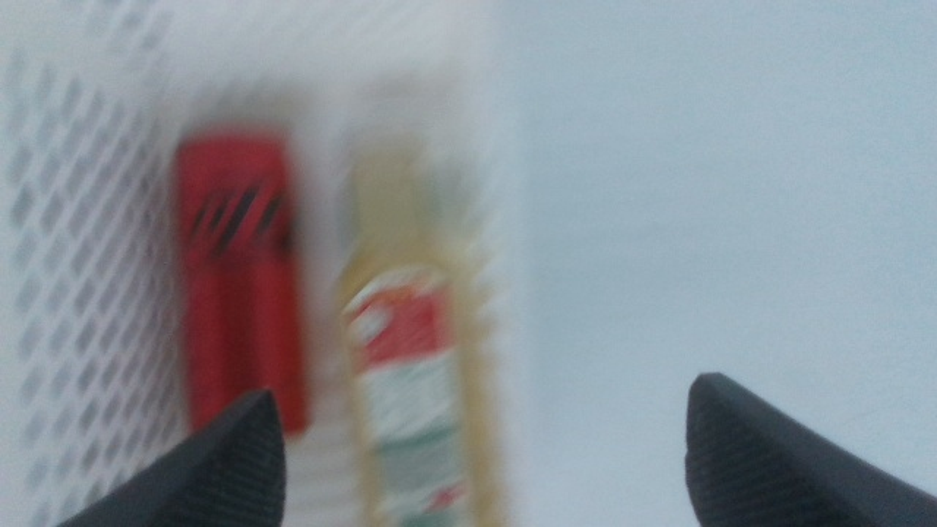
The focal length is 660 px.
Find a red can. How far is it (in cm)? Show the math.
Pixel: (237, 278)
Edges: (183, 288), (298, 279)
Span in pixels = sqrt((298 - 183)^2 + (288 - 279)^2) = 115 px
Real span ≈ 4.7 cm
Distance from the camera = focal length * real span / span in pixels = 660 * 4.7 / 115 = 27.0 cm
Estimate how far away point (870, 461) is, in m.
0.337
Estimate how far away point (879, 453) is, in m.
0.337
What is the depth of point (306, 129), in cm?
31.7
